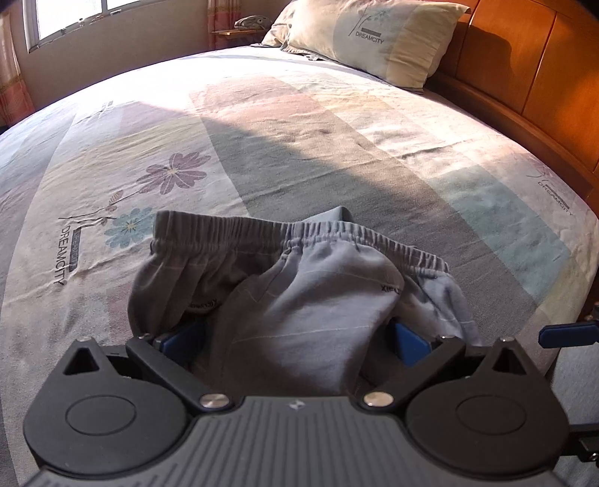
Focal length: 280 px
lens-to-point at (246, 176) distance: 13.7 inches
range the point at (296, 233) to the patterned bed sheet seen at (299, 149): 10.0 inches
the point at (276, 384) distance to camera: 5.5 inches
the pillow seen at (374, 33) / the point at (380, 152) distance: 21.7 inches
